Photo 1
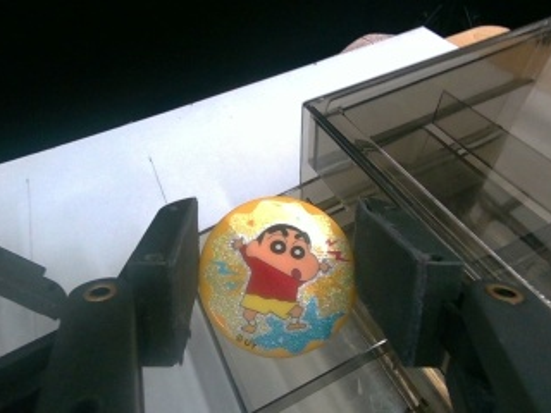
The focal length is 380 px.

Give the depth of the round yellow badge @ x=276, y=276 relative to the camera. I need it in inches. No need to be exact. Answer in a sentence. The estimated depth of the round yellow badge @ x=276, y=276 from the camera is 3 inches.
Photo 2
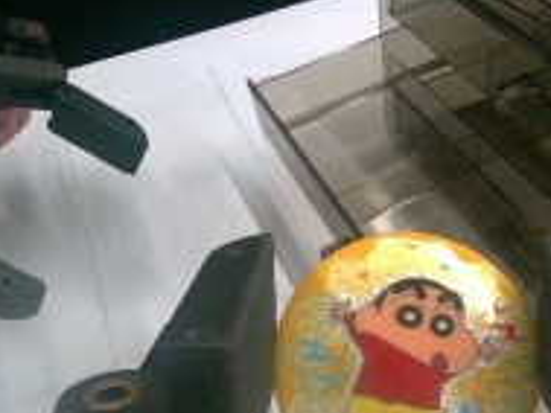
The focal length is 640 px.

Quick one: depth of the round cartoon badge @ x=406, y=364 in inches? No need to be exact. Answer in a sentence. The range from the camera to the round cartoon badge @ x=406, y=364 is 3 inches.
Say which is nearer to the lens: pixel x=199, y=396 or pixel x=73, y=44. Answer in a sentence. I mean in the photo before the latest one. Between pixel x=73, y=44 and pixel x=199, y=396, the nearer to the camera turns out to be pixel x=199, y=396.
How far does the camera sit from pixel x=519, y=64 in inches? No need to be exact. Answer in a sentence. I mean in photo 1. The estimated depth of pixel x=519, y=64 from the camera is 7 inches.
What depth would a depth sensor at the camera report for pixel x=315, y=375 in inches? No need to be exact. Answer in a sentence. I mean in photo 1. The camera is separated from pixel x=315, y=375 by 7 inches.
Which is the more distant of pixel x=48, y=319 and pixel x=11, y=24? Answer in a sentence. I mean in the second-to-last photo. Depth comparison of pixel x=48, y=319 and pixel x=11, y=24: the farther is pixel x=11, y=24.
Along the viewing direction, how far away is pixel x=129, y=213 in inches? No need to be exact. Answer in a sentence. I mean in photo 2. From the lens, pixel x=129, y=213 is about 13 inches away.
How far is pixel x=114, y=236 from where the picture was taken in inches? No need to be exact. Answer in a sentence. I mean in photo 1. The estimated depth of pixel x=114, y=236 from the camera is 9 inches.
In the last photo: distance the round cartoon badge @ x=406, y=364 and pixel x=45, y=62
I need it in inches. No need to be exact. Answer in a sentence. The distance from the round cartoon badge @ x=406, y=364 to pixel x=45, y=62 is 9 inches.
